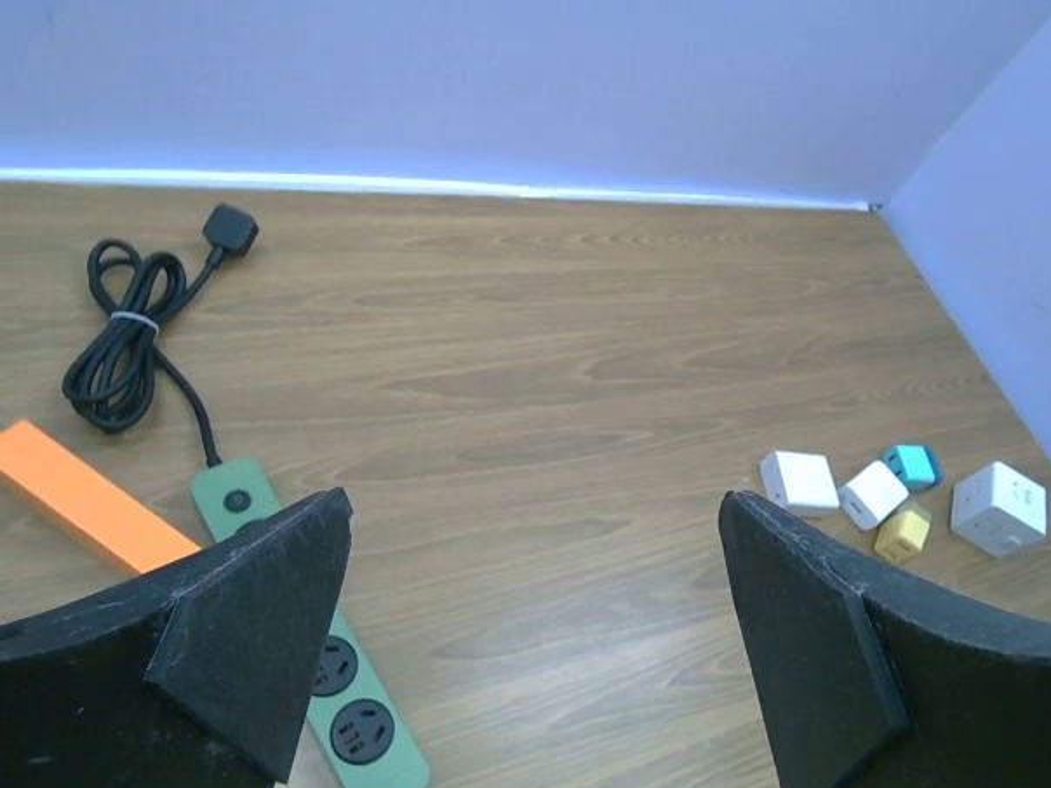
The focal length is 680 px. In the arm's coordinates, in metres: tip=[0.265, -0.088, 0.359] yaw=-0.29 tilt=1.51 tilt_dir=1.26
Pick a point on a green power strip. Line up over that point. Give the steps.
Green power strip: pixel (380, 766)
Going straight down, the gripper lands at: (393, 757)
Gap right in the image ≈ -0.007 m
Gap up in the image ≈ -0.004 m
Image right, in the arm's axes = (cos(yaw), sin(yaw)) = (cos(-0.29), sin(-0.29)) = (0.958, -0.286)
Image up, in the arm's axes = (-sin(yaw), cos(yaw)) = (0.286, 0.958)
Move = gap right · image right + gap up · image up = -0.007 · (0.958, -0.286) + (-0.004) · (0.286, 0.958) = (-0.008, -0.002) m
Goal = tip + move = (0.265, -0.088) + (-0.008, -0.002) = (0.257, -0.090) m
Length of the move = √((-0.008)² + (-0.002)²) = 0.008 m
Lined up before moving (within 0.02 m)? 0.008 < 0.02, so yes
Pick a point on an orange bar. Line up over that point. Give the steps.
Orange bar: pixel (40, 468)
Going straight down, the gripper lands at: (393, 757)
Gap right in the image ≈ -0.230 m
Gap up in the image ≈ 0.143 m
Image right, in the arm's axes = (cos(yaw), sin(yaw)) = (cos(-0.29), sin(-0.29)) = (0.958, -0.286)
Image up, in the arm's axes = (-sin(yaw), cos(yaw)) = (0.286, 0.958)
Move = gap right · image right + gap up · image up = -0.230 · (0.958, -0.286) + 0.143 · (0.286, 0.958) = (-0.179, 0.203) m
Goal = tip + move = (0.265, -0.088) + (-0.179, 0.203) = (0.086, 0.115) m
Length of the move = √((-0.179)² + 0.203²) = 0.271 m
Lined up before moving (within 0.02 m)? 0.271 ≥ 0.02, so no
